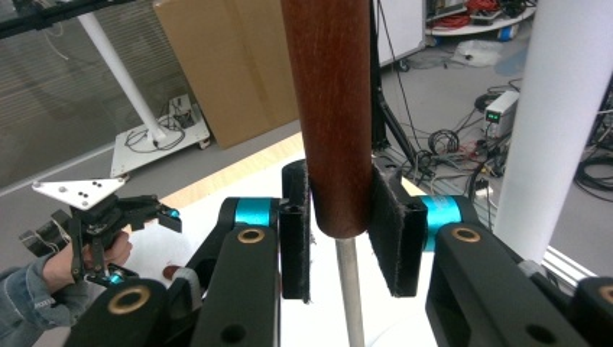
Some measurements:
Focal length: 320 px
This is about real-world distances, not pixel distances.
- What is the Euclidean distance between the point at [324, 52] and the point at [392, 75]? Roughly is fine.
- ~2.5 metres.
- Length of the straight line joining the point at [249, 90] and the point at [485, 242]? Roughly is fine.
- ~2.0 metres.
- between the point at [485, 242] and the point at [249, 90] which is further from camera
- The point at [249, 90].
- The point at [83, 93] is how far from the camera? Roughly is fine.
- ~2.2 metres.
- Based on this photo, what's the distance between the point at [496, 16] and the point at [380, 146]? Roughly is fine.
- ~1.6 metres.
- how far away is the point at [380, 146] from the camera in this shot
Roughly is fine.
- ~1.6 metres.
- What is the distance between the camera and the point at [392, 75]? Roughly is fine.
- ~2.3 metres.
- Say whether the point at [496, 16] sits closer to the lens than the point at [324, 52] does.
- No.
